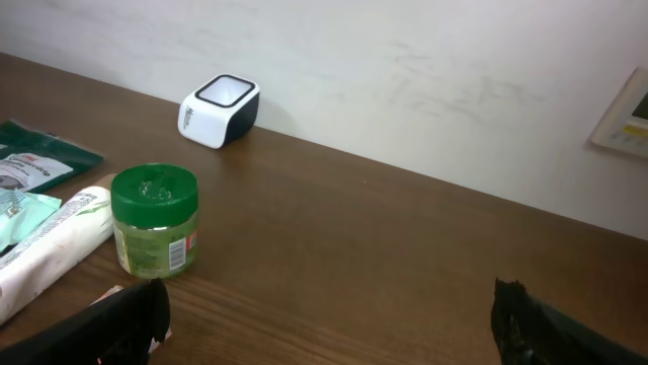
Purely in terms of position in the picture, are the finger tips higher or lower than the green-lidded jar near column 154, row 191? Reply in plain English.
In the picture, the finger tips appear lower than the green-lidded jar near column 154, row 191.
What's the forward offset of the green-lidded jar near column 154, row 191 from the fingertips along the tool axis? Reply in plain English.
16.4 cm ahead.
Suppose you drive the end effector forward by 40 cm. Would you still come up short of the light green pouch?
No.
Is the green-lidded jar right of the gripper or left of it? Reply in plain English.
That's left.
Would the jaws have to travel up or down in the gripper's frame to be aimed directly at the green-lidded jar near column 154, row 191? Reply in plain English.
You'd move down.
